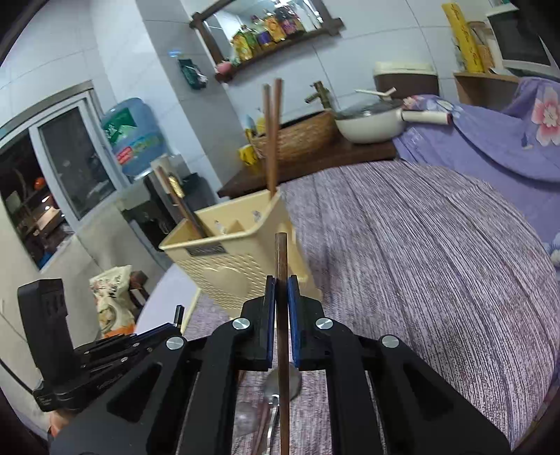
1. So how far away from us is the spot at x=233, y=142 in this picture?
a. 160.1 in
b. 45.3 in
c. 85.1 in
d. 24.1 in
b
2. What's the depth to the spot at x=191, y=206?
a. 142.1 in
b. 22.3 in
c. 41.4 in
d. 76.7 in
c
3. Is the spot at x=400, y=257 farther from the camera than the spot at x=246, y=78?
a. Yes
b. No
b
4. What depth would a depth sensor at the camera report for the spot at x=294, y=306?
a. 3.3 in
b. 2.0 in
a
5. What's the camera depth reading for the spot at x=348, y=91?
a. 57.0 in
b. 36.1 in
b
6. Estimate the distance between the camera and the spot at x=110, y=288.
a. 42.0 in
b. 20.1 in
b
7. How far is the spot at x=246, y=78 located from the spot at x=191, y=206?
a. 18.0 in
b. 10.3 in
c. 31.5 in
c
